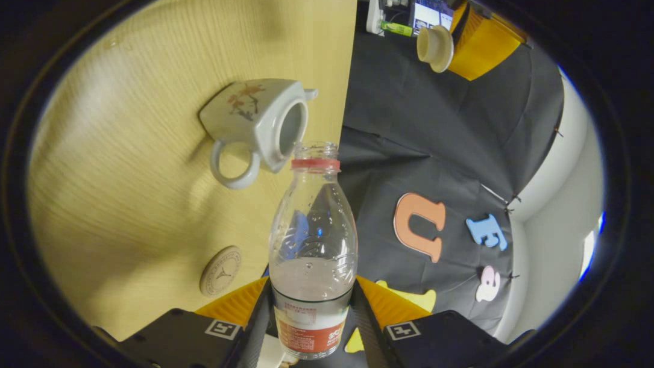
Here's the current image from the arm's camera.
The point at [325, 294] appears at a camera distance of 9.0 centimetres.
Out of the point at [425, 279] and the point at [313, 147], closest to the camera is the point at [313, 147].
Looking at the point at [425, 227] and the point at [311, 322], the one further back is the point at [425, 227].
